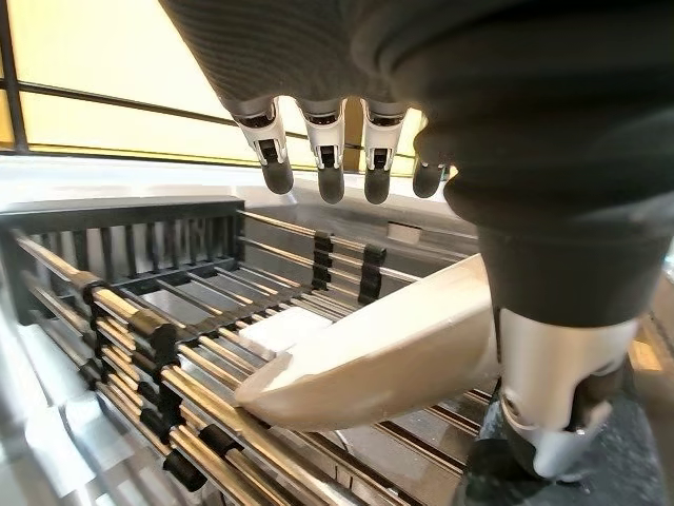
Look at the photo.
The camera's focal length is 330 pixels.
**Question:** I need the actual distance from the spot at pixel (536,347) to the spot at pixel (435,356), not the on-screen one.
**Answer:** ~5.4 cm

**Question:** How big is the depth gap between the spot at pixel (435,356) and the spot at pixel (569,336)?
**Answer:** ~5.6 cm

**Question:** Find the distance between the spot at pixel (347,55) and the camera.
**Answer:** ~6.7 cm

**Question:** how much further back is the spot at pixel (278,121) compared to the spot at pixel (536,347)
**Answer:** ~7.2 cm

**Question:** Based on this photo, what's the distance between the spot at pixel (347,55) and the spot at pixel (492,280)?
**Answer:** ~5.5 cm

**Question:** I want to know how far the spot at pixel (509,256) is from the camera.
**Answer:** ~6.2 cm

